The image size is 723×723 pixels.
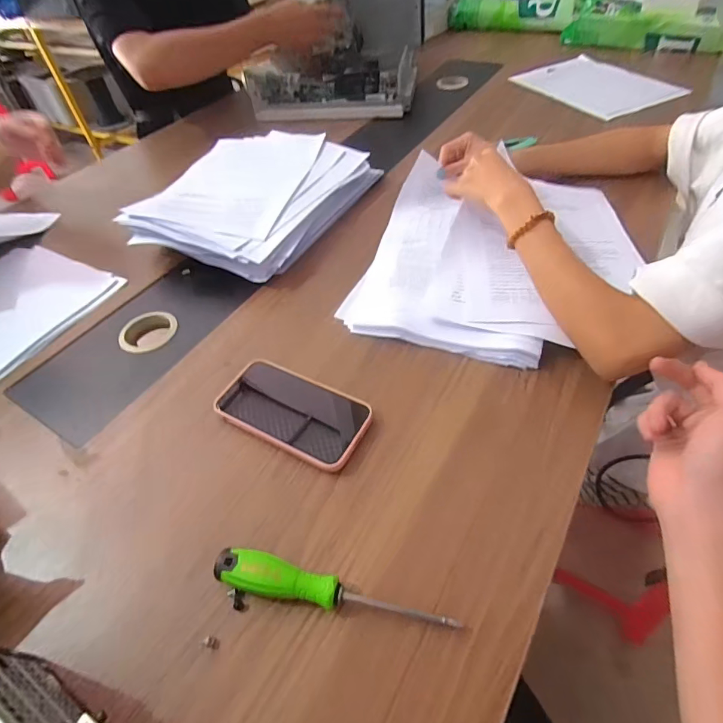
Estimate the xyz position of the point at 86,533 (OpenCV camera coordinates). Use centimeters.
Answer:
(-24.1, 15.1, 38.5)

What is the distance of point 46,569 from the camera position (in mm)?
366

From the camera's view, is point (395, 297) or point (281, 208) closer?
point (395, 297)

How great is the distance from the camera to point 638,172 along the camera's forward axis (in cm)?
68.1

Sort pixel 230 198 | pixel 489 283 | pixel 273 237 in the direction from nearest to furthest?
1. pixel 489 283
2. pixel 273 237
3. pixel 230 198

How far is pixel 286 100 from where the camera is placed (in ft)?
3.41

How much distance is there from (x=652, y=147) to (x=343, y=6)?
2.656 ft

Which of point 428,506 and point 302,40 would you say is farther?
point 302,40

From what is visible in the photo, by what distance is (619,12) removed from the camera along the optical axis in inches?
43.39

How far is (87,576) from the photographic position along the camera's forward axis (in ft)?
1.19

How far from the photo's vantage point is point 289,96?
1.04m

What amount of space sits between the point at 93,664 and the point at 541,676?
36.57 inches

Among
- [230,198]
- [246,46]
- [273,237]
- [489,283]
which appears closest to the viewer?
[489,283]

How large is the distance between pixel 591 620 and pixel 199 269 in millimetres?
1042

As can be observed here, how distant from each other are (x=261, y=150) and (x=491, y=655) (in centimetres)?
79.0

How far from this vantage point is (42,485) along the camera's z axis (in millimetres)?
419

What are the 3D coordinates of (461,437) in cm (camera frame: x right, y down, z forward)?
(9.4, 7.1, 41.3)

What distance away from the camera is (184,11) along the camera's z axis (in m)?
1.11

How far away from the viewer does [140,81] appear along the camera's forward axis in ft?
2.87

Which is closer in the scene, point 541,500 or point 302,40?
point 541,500

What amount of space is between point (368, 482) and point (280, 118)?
0.93 m

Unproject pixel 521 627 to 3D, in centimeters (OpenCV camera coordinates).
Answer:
(11.3, 18.8, 31.0)

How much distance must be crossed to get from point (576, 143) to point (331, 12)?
669 millimetres
